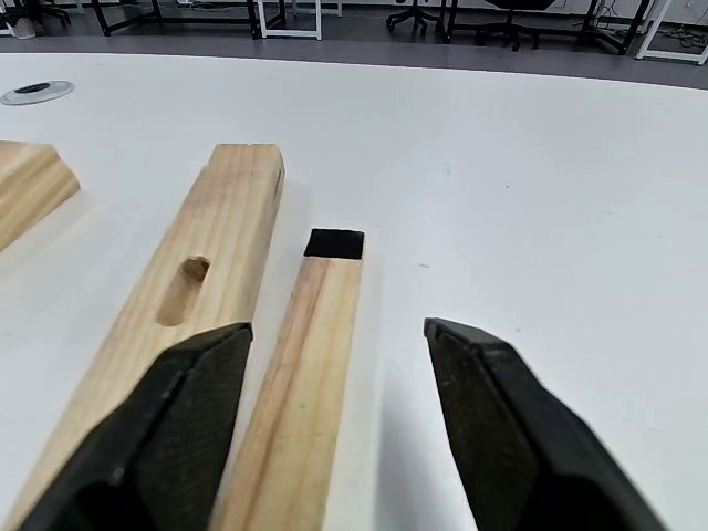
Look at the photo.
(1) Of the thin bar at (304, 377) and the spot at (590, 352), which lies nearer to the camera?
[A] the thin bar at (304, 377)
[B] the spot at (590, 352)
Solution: A
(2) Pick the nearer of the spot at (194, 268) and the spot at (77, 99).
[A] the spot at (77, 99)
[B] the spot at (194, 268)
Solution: B
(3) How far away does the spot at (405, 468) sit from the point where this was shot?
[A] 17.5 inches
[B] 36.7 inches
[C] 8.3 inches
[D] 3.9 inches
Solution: D
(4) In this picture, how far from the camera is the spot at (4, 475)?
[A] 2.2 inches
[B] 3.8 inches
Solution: B
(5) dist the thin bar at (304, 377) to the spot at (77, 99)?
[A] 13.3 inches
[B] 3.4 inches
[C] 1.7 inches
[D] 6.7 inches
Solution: A
